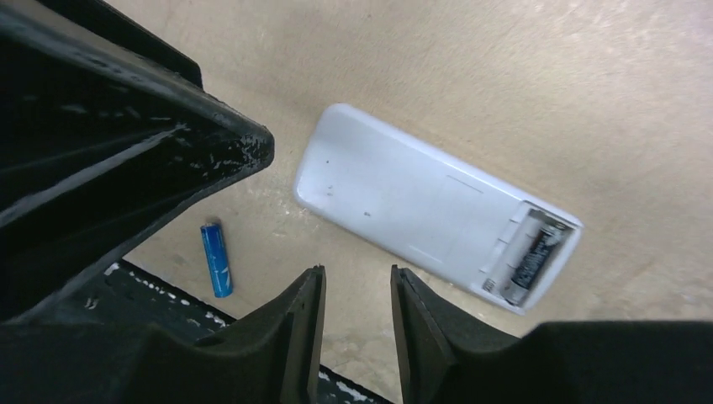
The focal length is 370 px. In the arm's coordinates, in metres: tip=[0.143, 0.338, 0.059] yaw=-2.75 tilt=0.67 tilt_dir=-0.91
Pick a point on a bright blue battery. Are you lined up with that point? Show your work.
Bright blue battery: pixel (213, 244)
Where the gripper would land if it went straight down: (372, 249)
Gap right in the picture ≈ -0.093 m
Gap up in the picture ≈ -0.005 m
Picture right, in the arm's axes = (cos(yaw), sin(yaw)) = (cos(-2.75), sin(-2.75)) = (-0.924, -0.382)
Picture up, in the arm's axes = (-sin(yaw), cos(yaw)) = (0.382, -0.924)
Move = gap right * picture right + gap up * picture up = -0.093 * (-0.924, -0.382) + (-0.005) * (0.382, -0.924) = (0.084, 0.040) m
Goal = tip + move = (0.143, 0.338) + (0.084, 0.040) = (0.227, 0.378) m
Length of the move = sqrt(0.084^2 + 0.040^2) = 0.093 m
Lined up (within 0.02 m)? 0.093 >= 0.02, so no
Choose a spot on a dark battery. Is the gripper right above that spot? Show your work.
Dark battery: pixel (551, 235)
Where the gripper would land if it went straight down: (372, 249)
Gap right in the picture ≈ 0.081 m
Gap up in the picture ≈ 0.011 m
Picture right, in the arm's axes = (cos(yaw), sin(yaw)) = (cos(-2.75), sin(-2.75)) = (-0.924, -0.382)
Picture up, in the arm's axes = (-sin(yaw), cos(yaw)) = (0.382, -0.924)
Move = gap right * picture right + gap up * picture up = 0.081 * (-0.924, -0.382) + 0.011 * (0.382, -0.924) = (-0.071, -0.041) m
Goal = tip + move = (0.143, 0.338) + (-0.071, -0.041) = (0.072, 0.297) m
Length of the move = sqrt((-0.071)^2 + (-0.041)^2) = 0.082 m
Lined up (within 0.02 m)? 0.082 >= 0.02, so no
